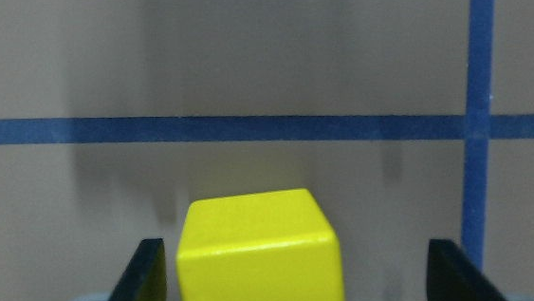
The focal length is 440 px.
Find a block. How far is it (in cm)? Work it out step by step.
Pixel: (260, 273)
Endpoints: (178, 272), (341, 261)
Size in pixels = sqrt((341 - 178)^2 + (272 - 261)^2) = 163 px
Real size: about 4.9 cm
Distance = focal length * real size / size in pixels = 440 * 4.9 / 163 = 13.2 cm
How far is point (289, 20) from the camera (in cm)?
17.2
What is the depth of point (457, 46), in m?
0.18
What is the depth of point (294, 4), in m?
0.17
